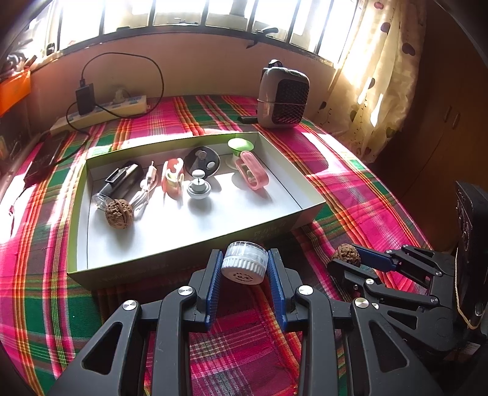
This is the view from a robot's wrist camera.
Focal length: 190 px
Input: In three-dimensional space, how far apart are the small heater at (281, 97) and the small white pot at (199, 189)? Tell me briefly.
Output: Close to 25.5 centimetres.
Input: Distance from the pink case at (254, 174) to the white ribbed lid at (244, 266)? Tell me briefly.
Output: Just about 13.2 centimetres.
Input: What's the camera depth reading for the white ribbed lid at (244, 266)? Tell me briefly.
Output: Close to 10.2 centimetres.
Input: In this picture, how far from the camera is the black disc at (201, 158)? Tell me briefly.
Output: 21.2 centimetres or so.
